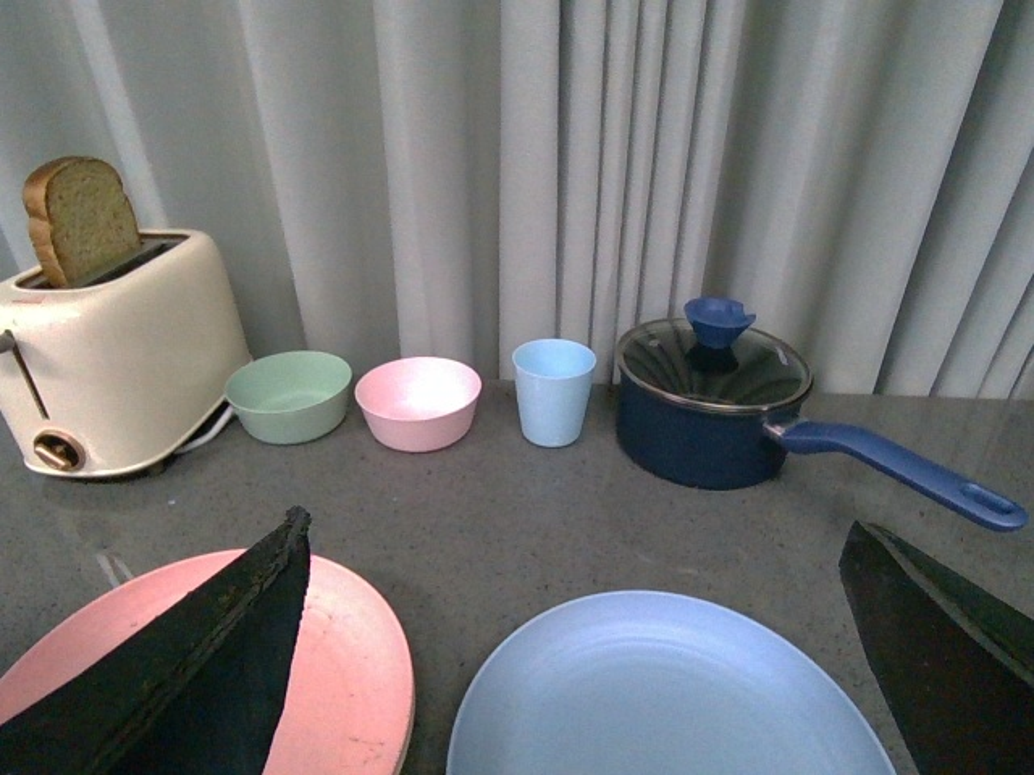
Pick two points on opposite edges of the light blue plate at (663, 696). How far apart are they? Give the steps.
Real size ~ 20.4 cm
Edge pixels: (472, 682), (834, 682)
Size in pixels = 834 - 472 = 362 px
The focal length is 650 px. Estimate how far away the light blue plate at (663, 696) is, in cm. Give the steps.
Distance = focal length * real size / size in pixels = 650 * 20.4 / 362 = 36.6 cm
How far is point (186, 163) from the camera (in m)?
0.623
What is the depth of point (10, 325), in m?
0.463
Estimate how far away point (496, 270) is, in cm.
68.2
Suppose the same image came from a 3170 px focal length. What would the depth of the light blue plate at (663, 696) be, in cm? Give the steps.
Distance = focal length * real size / size in pixels = 3170 * 20.4 / 362 = 178.6 cm
